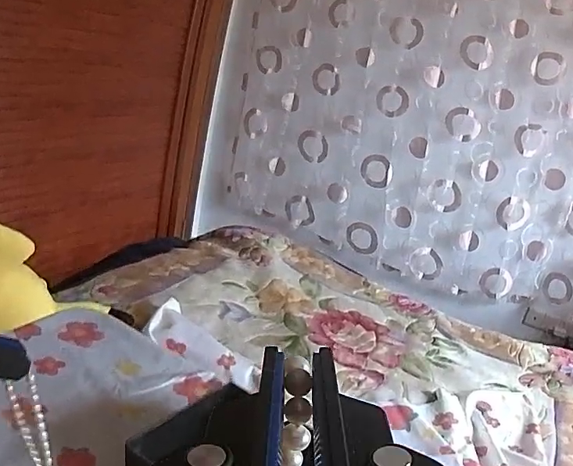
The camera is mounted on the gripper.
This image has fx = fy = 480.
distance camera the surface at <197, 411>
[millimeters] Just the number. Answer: 387
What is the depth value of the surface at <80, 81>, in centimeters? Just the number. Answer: 102.1
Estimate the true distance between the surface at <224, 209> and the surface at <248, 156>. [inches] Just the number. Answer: 12.4
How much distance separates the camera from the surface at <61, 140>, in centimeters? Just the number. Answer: 103.0
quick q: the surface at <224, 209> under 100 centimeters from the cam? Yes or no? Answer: no
